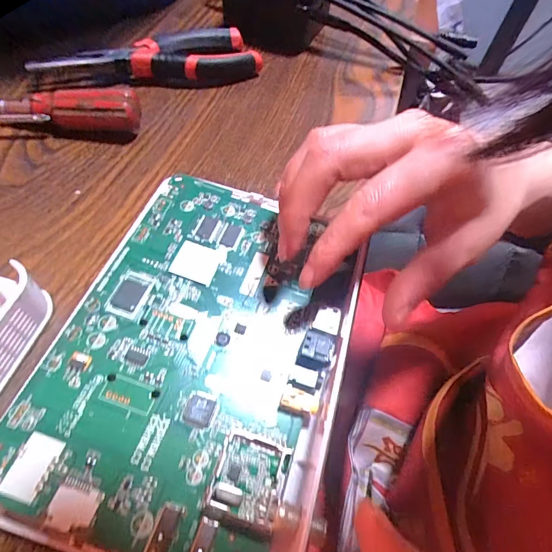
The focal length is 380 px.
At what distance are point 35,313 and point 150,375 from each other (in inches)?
2.47

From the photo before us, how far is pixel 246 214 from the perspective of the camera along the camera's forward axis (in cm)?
20.7

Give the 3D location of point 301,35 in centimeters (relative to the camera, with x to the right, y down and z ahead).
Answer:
(2.3, -21.4, 34.1)

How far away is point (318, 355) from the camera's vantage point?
0.524 ft

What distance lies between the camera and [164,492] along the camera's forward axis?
0.135 m

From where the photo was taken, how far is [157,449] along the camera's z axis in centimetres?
14.2

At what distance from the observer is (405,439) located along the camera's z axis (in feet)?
1.024

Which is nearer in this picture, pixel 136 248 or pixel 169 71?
pixel 136 248

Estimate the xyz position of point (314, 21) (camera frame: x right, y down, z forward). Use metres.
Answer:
(0.032, -0.211, 0.318)

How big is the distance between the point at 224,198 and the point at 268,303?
67mm

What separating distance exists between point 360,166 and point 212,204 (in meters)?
0.087

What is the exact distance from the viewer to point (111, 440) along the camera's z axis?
0.141 meters

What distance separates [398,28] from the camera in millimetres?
300

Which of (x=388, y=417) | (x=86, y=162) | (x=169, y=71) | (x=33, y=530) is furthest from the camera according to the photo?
(x=388, y=417)

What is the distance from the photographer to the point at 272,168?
248mm

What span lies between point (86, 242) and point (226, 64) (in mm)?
170

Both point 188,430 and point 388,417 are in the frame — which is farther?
point 388,417

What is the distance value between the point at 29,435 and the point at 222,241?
0.370 ft

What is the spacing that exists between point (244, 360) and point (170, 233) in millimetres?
75

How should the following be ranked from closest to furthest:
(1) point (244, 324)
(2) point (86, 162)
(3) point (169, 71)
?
(1) point (244, 324) → (2) point (86, 162) → (3) point (169, 71)

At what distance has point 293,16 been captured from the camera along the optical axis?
1.027 ft

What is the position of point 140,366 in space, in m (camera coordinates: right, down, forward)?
(-0.055, 0.037, 0.157)

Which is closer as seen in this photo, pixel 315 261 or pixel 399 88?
pixel 315 261
